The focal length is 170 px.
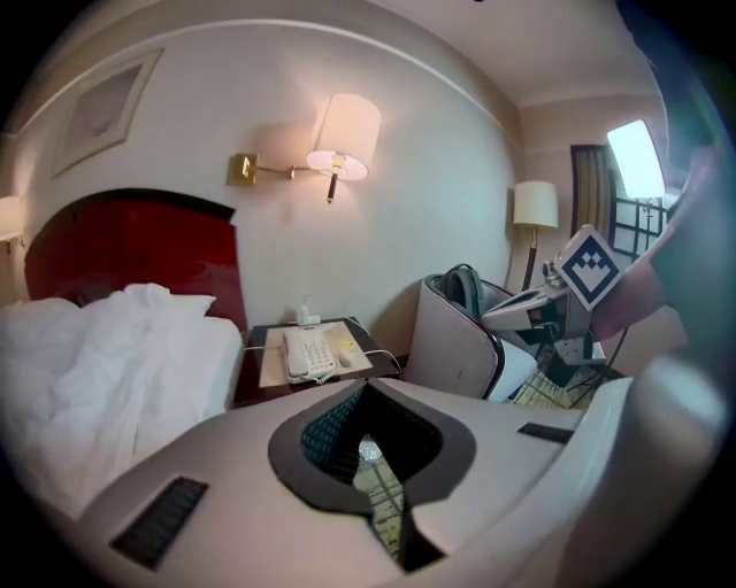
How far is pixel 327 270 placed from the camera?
2.694 feet

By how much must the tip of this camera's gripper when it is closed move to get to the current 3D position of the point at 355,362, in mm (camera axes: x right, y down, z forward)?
(-39, 198, 468)

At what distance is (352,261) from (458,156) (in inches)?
41.48

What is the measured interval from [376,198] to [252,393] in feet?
3.08

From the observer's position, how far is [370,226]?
2.781ft

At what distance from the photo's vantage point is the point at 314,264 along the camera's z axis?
2.588 feet

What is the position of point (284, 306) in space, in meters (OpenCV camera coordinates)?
(-0.381, 0.076, 0.785)

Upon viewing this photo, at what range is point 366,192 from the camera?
786 millimetres

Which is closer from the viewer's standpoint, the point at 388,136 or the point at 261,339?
the point at 261,339

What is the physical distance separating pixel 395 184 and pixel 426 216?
27.4cm

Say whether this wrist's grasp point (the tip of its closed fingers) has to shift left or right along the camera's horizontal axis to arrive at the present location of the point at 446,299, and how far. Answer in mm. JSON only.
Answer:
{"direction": "right", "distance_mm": 376}

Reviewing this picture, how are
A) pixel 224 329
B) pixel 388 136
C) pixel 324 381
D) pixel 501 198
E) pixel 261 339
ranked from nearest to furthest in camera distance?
pixel 324 381 < pixel 224 329 < pixel 261 339 < pixel 388 136 < pixel 501 198

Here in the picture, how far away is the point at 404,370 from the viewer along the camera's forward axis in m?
1.24

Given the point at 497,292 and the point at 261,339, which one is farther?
the point at 497,292

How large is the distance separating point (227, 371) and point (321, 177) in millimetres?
834

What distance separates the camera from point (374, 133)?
21.51 inches

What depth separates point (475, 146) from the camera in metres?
0.98

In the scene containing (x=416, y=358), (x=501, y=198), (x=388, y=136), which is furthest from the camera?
(x=501, y=198)

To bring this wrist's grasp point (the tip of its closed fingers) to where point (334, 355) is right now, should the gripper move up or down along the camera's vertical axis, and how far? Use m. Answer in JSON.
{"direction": "down", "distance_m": 0.176}

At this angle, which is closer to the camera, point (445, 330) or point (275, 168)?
point (275, 168)

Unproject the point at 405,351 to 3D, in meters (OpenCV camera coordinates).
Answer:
(0.299, 0.458, 1.228)

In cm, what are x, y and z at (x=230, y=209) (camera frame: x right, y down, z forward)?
(-54.2, -32.7, 56.6)

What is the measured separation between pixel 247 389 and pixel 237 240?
0.57 meters

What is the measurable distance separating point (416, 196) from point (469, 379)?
0.96 m

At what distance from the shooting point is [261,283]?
713 millimetres

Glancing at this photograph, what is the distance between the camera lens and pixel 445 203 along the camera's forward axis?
100.2cm

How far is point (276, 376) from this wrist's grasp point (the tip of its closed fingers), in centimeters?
50.7
